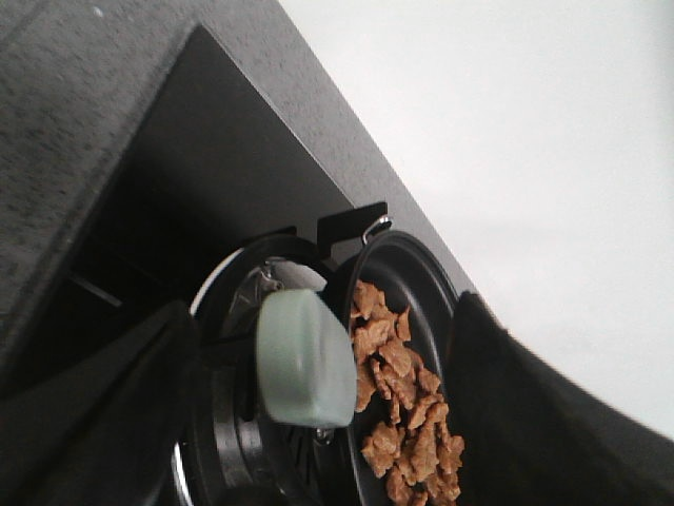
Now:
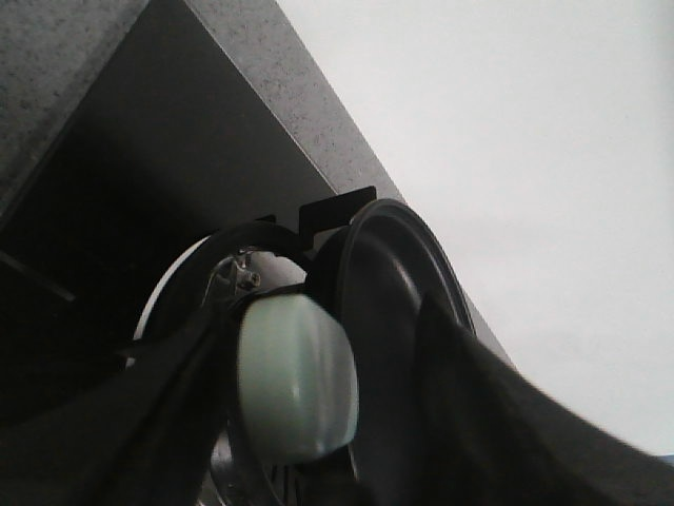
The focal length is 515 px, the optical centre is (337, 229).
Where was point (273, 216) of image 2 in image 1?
[294, 228]
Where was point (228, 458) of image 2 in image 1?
[258, 445]
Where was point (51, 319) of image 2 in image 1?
[114, 327]
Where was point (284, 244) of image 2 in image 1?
[305, 253]
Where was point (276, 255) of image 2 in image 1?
[297, 264]
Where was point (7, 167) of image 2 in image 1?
[77, 200]
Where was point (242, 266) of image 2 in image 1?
[268, 275]
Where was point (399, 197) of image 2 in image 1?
[410, 203]
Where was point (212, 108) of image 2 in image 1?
[239, 133]
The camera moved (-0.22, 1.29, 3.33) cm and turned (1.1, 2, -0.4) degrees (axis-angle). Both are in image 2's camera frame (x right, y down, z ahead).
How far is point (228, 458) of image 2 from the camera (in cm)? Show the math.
Match in image 1: (258, 445)
Lens distortion: small
Without the rotation = (258, 445) rotated by (-1.1, -2, 0.4) degrees = (237, 457)
Disparity in x = 237 - 228 = 9 px, too small to triangulate
Estimated depth ≈ 20.2 cm
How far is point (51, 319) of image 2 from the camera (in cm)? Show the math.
Match in image 1: (114, 327)
Lens distortion: small
Without the rotation = (114, 327) rotated by (-1.1, -2, 0.4) degrees = (91, 337)
Disparity in x = 91 - 51 = 40 px
Pixels from centre = 91 - 337 = -246 px
Depth = (focal length * move right - pixels from centre * move ahead) / disparity = (515 * (-0.22) - (-246) * 3.33) / 40 = (-113.3 - (-819.18)) / 40 = 705.88 / 40 = 17.6 cm
